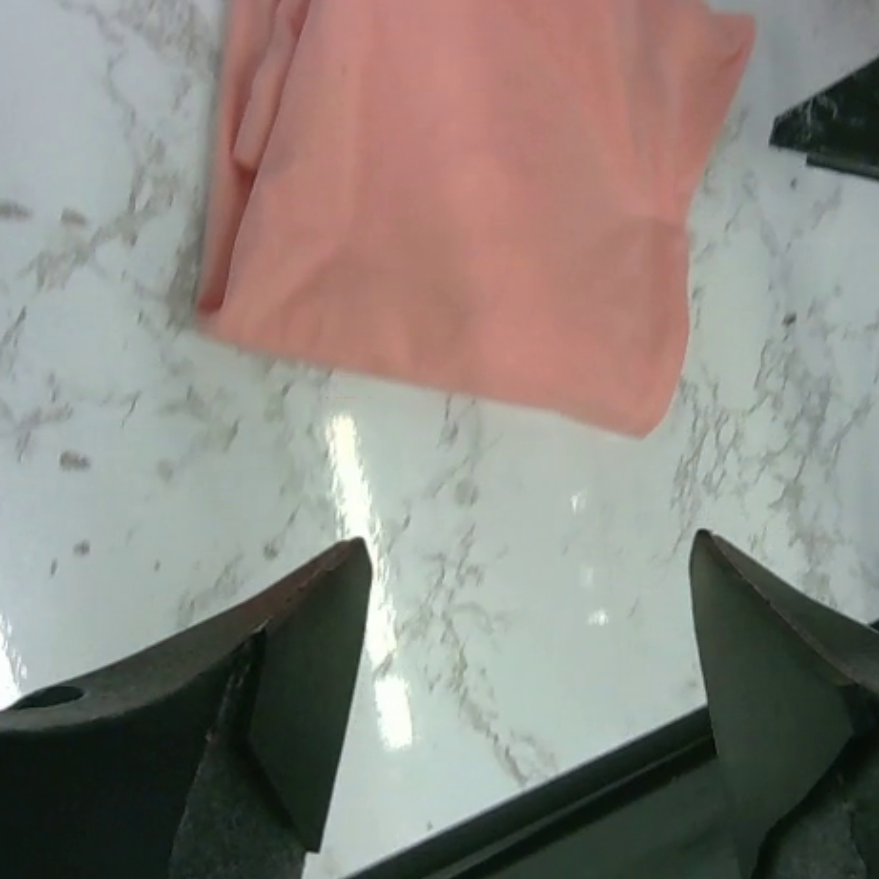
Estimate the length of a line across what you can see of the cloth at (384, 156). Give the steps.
Actual span ≈ 22.7 cm
Opposite edges: (218, 120), (683, 221)
Span in pixels = √((683 − 218)² + (221 − 120)²) = 476 px
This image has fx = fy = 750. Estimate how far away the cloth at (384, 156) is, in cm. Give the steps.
Depth = focal length × actual span / span in pixels = 750 × 22.7 / 476 = 35.8 cm
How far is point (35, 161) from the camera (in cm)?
26.6
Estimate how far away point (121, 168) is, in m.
0.280
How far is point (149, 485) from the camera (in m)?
0.294
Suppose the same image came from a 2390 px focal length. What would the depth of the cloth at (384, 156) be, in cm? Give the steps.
Depth = focal length × actual span / span in pixels = 2390 × 22.7 / 476 = 114.0 cm
